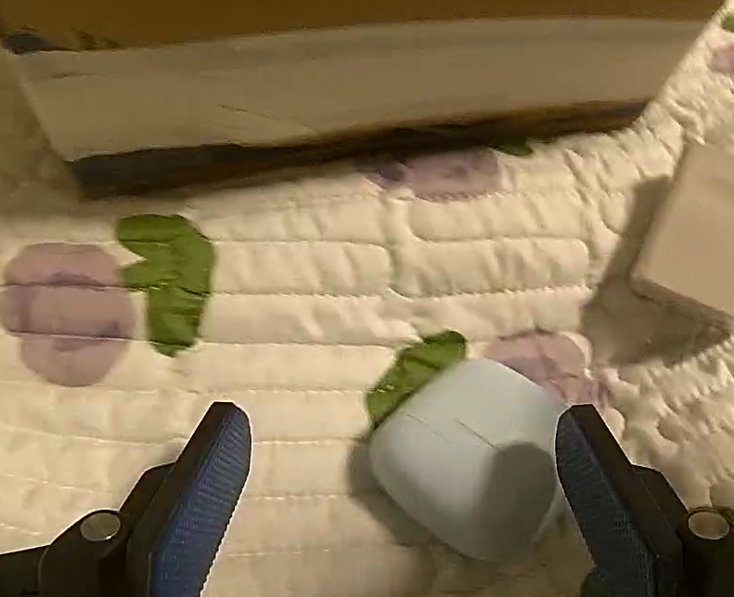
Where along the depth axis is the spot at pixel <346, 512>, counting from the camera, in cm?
13.4cm
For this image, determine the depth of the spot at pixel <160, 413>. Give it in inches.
5.6in
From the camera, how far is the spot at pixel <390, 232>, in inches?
6.6in
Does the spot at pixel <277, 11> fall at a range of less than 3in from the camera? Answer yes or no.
no
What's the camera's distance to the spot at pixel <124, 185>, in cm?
16.5cm
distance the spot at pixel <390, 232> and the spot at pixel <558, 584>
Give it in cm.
10.7cm
